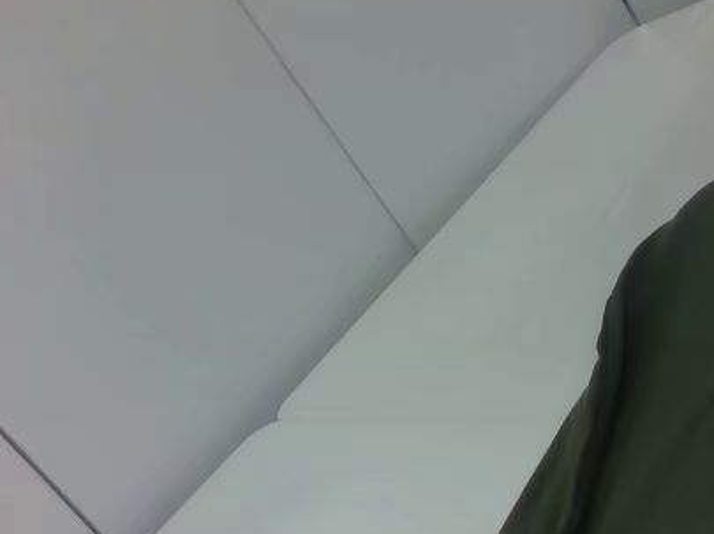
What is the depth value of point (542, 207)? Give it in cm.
87.6 cm
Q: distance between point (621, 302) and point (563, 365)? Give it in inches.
2.1 in
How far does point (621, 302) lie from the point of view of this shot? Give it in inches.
23.8 in
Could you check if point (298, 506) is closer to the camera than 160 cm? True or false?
true
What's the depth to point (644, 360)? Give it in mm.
570 mm
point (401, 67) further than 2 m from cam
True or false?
false
